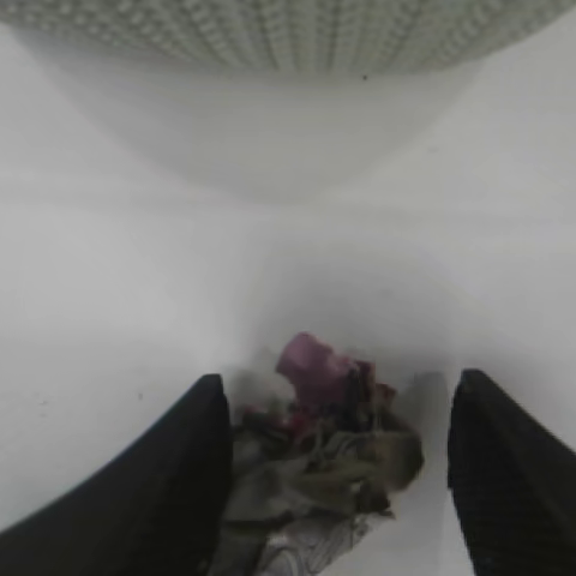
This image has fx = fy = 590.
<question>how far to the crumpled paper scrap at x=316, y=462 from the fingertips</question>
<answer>About 1.5 centimeters.</answer>
